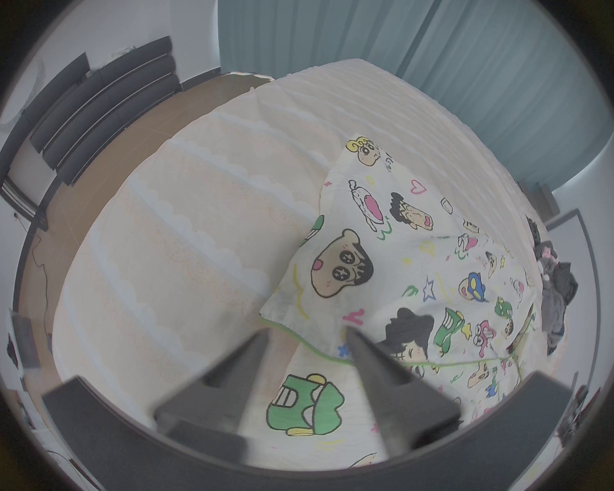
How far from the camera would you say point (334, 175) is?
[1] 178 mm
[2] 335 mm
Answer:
1
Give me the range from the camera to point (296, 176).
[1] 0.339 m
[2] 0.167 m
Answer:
2
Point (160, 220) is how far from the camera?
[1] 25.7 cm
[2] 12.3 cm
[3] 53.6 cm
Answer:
2
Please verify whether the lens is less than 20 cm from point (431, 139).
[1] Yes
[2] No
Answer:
2
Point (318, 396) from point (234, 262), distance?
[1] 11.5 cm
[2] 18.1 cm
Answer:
1
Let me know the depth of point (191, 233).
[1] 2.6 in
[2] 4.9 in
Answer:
2
